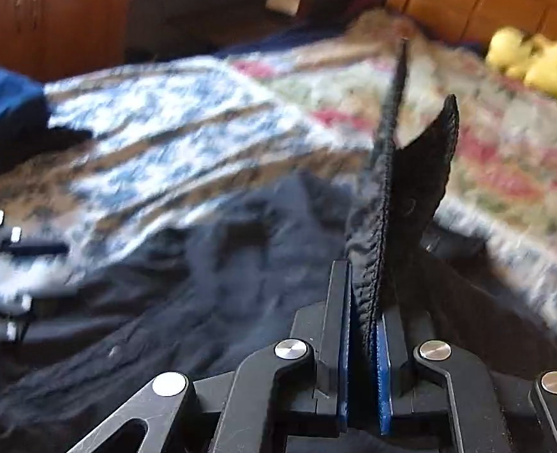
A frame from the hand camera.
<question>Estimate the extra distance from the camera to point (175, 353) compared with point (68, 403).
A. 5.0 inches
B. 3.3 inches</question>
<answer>B</answer>
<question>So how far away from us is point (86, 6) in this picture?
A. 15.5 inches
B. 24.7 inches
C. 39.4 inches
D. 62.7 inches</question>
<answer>C</answer>
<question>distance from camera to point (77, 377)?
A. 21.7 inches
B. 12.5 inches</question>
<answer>B</answer>
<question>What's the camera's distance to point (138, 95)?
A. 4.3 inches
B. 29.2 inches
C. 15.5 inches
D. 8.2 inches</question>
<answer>B</answer>
